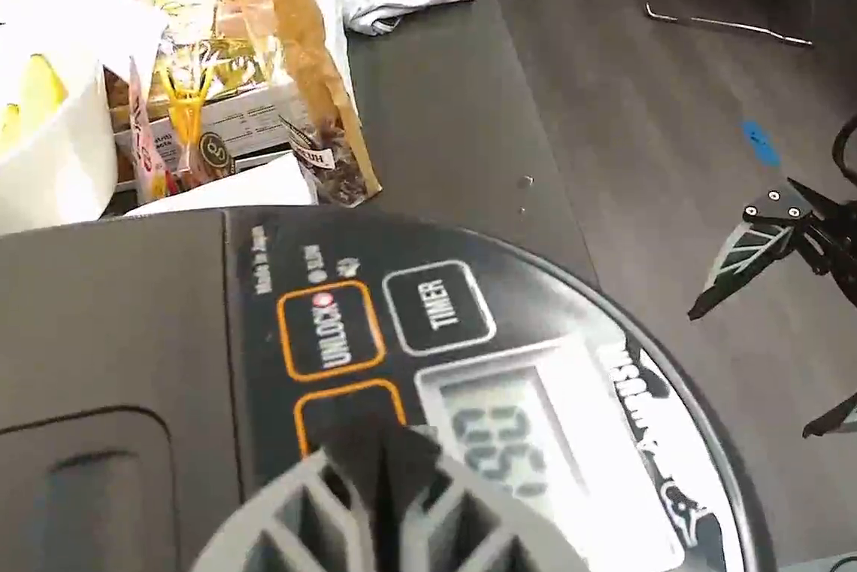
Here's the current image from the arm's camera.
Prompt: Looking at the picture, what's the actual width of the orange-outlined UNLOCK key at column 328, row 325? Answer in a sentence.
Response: The width of the orange-outlined UNLOCK key at column 328, row 325 is 1.9 cm.

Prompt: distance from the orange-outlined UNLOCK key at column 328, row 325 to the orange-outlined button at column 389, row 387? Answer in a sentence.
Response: The direct distance between the orange-outlined UNLOCK key at column 328, row 325 and the orange-outlined button at column 389, row 387 works out to 2.0 cm.

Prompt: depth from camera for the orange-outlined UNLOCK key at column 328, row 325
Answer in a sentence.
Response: The depth of the orange-outlined UNLOCK key at column 328, row 325 is 14.1 cm.

